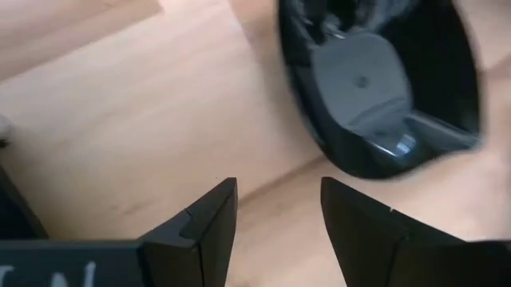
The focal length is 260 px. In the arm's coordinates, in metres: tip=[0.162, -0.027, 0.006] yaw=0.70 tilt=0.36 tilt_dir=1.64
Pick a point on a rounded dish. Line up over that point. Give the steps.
Rounded dish: at (382, 84)
Going straight down, the gripper lands at: (268, 181)
Error right in the picture ~ 0.053 m
Error up in the picture ~ 0.048 m
Picture right, in the arm's axes = (cos(yaw), sin(yaw)) = (cos(0.70), sin(0.70)) = (0.765, 0.644)
Picture up, in the arm's axes = (-sin(yaw), cos(yaw)) = (-0.644, 0.765)
Move = error right * picture right + error up * picture up = 0.053 * (0.765, 0.644) + 0.048 * (-0.644, 0.765) = (0.010, 0.071) m
Goal = tip + move = (0.162, -0.027) + (0.010, 0.071) = (0.172, 0.044) m
Distance to move = sqrt(0.010**2 + 0.071**2) = 0.072 m
Lined up to begin with (within 0.02 m)? 0.072 >= 0.02, so no
